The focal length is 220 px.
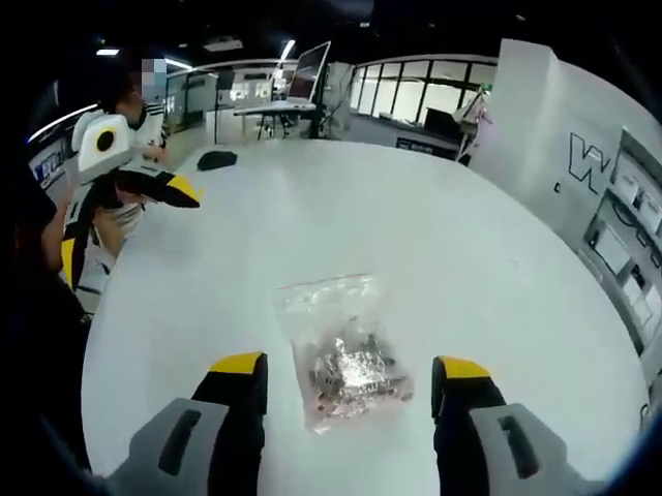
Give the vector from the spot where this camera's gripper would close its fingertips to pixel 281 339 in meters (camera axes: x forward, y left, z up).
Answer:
(0.027, 0.059, -0.008)

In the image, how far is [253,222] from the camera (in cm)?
26.2

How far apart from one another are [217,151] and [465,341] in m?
0.583

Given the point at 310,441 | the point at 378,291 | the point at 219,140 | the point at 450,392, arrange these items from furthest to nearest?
the point at 219,140 → the point at 378,291 → the point at 310,441 → the point at 450,392

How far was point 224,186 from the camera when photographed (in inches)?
13.06

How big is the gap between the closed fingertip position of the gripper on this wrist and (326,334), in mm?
45

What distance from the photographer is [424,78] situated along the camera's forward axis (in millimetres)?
2942

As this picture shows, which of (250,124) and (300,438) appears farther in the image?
(250,124)

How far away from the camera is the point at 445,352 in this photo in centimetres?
16.5

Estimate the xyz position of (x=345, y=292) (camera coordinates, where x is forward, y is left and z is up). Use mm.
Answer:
(202, -2, -33)

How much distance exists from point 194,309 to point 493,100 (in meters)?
3.045

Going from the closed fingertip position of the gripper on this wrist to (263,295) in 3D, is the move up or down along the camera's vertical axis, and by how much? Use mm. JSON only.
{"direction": "up", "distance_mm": 22}

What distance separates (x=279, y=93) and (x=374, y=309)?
505.6cm

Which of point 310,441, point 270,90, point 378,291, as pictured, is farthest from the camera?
point 270,90

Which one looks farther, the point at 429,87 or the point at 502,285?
the point at 429,87

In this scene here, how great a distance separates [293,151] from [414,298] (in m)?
0.522

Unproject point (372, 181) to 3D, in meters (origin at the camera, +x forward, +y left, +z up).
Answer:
(0.447, -0.062, 0.163)

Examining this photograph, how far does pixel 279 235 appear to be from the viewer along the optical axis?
25.0cm

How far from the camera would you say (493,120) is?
171.2 cm

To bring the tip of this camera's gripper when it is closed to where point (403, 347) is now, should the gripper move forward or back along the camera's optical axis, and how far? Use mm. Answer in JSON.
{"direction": "forward", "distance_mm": 38}

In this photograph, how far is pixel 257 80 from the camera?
3425 mm

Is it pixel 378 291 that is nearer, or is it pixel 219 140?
pixel 378 291

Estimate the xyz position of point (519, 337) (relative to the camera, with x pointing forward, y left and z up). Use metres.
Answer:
(0.184, -0.209, -0.095)

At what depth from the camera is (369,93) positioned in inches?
163.73

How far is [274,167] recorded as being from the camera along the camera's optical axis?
42.4 cm

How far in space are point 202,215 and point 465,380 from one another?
0.333 metres

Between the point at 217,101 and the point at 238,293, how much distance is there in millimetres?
3819
